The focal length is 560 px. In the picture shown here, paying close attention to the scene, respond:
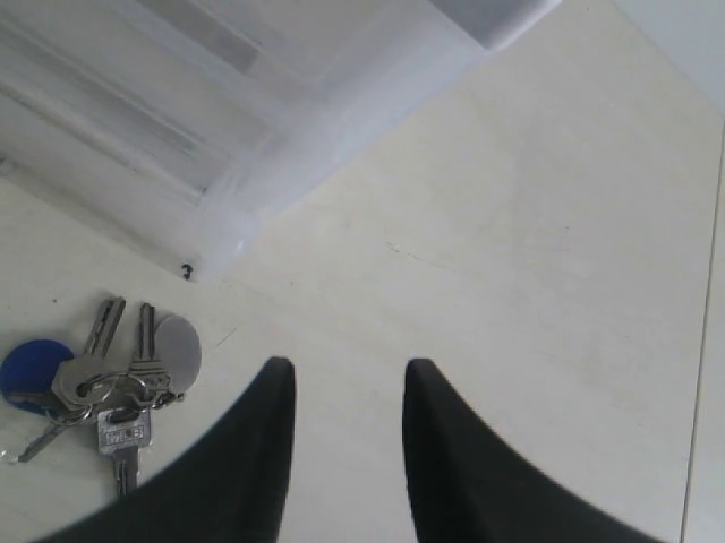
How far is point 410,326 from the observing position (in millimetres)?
370

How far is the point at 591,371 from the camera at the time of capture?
44.3cm

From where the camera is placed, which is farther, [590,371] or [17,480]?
[590,371]

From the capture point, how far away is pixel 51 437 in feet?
0.846

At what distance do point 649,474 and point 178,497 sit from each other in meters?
0.476

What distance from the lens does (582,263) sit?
0.471 m

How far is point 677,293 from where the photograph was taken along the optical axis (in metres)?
0.526

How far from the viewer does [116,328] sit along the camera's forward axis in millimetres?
282

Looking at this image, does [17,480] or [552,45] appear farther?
[552,45]

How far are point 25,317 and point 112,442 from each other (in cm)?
7.2

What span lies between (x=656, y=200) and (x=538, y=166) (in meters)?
0.156

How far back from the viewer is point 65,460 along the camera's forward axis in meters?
0.258

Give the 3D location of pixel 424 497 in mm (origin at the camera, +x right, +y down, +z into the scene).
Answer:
(11, 43, 97)

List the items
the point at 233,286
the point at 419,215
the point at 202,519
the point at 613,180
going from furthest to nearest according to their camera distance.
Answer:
the point at 613,180 → the point at 419,215 → the point at 233,286 → the point at 202,519

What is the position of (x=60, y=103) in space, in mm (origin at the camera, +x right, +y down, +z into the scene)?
(-136, -66, 256)

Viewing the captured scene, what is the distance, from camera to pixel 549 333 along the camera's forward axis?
0.432m

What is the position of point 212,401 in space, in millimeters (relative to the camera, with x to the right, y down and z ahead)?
(-79, 81, 297)

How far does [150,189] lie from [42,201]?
5.1 centimetres

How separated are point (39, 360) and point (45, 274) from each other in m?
0.041

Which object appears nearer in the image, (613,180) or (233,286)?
(233,286)

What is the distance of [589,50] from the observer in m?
0.558

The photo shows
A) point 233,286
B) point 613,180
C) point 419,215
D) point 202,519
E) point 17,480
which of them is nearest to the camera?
point 202,519
